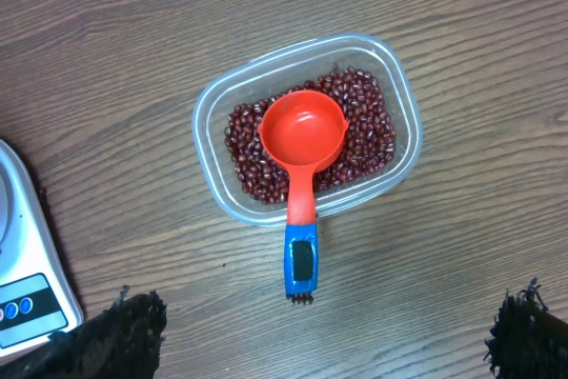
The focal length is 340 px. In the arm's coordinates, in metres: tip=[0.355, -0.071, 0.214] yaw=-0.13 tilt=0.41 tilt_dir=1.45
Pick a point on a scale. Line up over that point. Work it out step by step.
Scale: pixel (40, 311)
Spot straight below the gripper: (335, 220)
Gap right in the picture ≈ -0.269 m
Gap up in the picture ≈ -0.084 m
Picture right, in the arm's axes = (cos(yaw), sin(yaw)) = (cos(-0.13), sin(-0.13)) = (0.992, -0.130)
Picture up, in the arm's axes = (-sin(yaw), cos(yaw)) = (0.130, 0.992)
Move = gap right × picture right + gap up × picture up = -0.269 × (0.992, -0.130) + (-0.084) × (0.130, 0.992) = (-0.278, -0.048) m
Target = tip + move = (0.355, -0.071) + (-0.278, -0.048) = (0.077, -0.119) m
Distance to move = √((-0.278)² + (-0.048)²) = 0.282 m
Lined up to begin with (within 0.02 m)? 0.282 ≥ 0.02, so no
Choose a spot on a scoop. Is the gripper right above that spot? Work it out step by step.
Scoop: pixel (302, 130)
Spot straight below the gripper: (335, 220)
Gap right in the picture ≈ -0.027 m
Gap up in the picture ≈ 0.077 m
Picture right, in the arm's axes = (cos(yaw), sin(yaw)) = (cos(-0.13), sin(-0.13)) = (0.992, -0.130)
Picture up, in the arm's axes = (-sin(yaw), cos(yaw)) = (0.130, 0.992)
Move = gap right × picture right + gap up × picture up = -0.027 × (0.992, -0.130) + 0.077 × (0.130, 0.992) = (-0.017, 0.080) m
Target = tip + move = (0.355, -0.071) + (-0.017, 0.080) = (0.338, 0.009) m
Distance to move = √((-0.017)² + 0.080²) = 0.082 m
Lined up (within 0.02 m)? 0.082 ≥ 0.02, so no
